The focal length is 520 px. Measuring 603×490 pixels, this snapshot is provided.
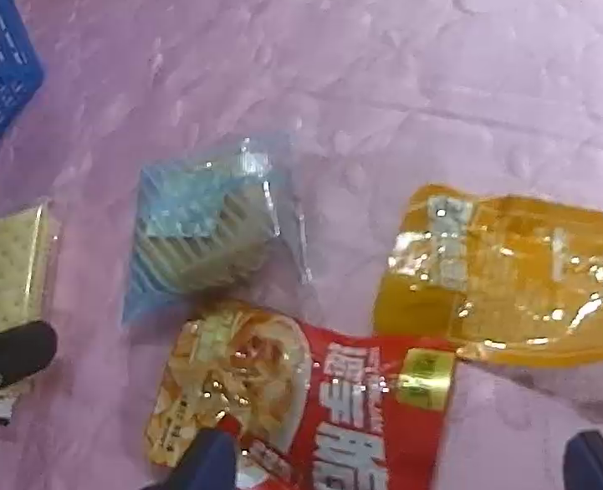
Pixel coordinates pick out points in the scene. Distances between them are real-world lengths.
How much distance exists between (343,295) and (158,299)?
0.066 m

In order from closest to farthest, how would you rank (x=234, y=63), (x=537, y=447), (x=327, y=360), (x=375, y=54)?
(x=537, y=447) → (x=327, y=360) → (x=375, y=54) → (x=234, y=63)

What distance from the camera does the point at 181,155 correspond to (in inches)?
8.81

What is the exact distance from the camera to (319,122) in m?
0.214

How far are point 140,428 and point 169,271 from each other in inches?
2.12

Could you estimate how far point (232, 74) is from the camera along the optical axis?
0.815 ft

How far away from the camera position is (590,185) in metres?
0.168

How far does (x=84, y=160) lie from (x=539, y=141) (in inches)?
8.33

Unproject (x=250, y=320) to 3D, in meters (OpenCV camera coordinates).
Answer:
(-0.017, 0.024, 0.166)

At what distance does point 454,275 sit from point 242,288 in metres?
0.072

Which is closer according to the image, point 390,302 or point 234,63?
point 390,302

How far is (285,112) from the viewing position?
0.223 metres

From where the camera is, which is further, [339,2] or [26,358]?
[339,2]

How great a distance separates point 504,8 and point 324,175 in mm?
143

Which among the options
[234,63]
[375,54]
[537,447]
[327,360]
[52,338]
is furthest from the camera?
[234,63]

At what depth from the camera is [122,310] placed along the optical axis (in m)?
0.184

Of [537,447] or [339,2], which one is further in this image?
[339,2]

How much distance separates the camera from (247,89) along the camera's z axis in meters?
0.239

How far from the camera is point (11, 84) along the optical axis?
28.0 cm

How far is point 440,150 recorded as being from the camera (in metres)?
0.192

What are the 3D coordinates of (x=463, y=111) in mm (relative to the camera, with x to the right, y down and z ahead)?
(65, -57, 201)

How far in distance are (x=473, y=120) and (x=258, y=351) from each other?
124mm

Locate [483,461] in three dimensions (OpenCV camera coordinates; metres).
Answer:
(0.050, 0.061, 0.129)
